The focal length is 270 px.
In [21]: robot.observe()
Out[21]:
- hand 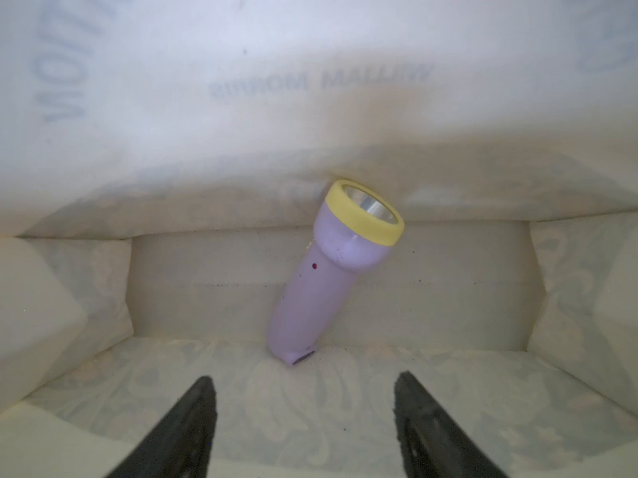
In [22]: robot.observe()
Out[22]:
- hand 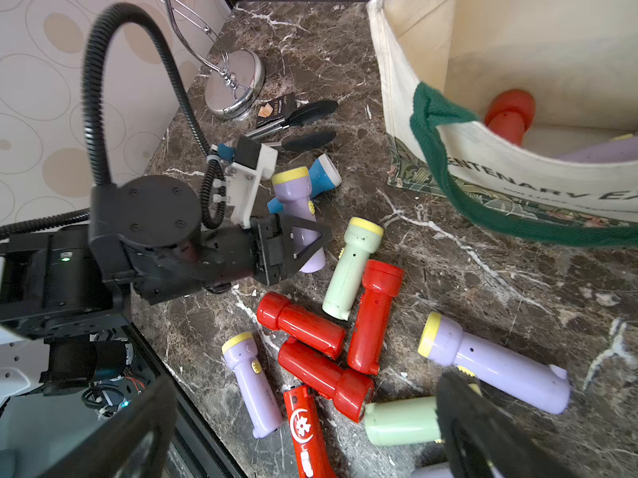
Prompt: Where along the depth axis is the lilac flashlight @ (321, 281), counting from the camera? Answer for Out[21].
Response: The depth is 158 mm.

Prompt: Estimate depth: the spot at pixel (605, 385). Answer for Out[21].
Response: I'd estimate 150 mm.

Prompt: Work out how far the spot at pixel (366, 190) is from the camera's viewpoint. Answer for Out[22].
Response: Maybe 395 mm.

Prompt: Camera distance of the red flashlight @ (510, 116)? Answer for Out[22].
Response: Depth: 298 mm.

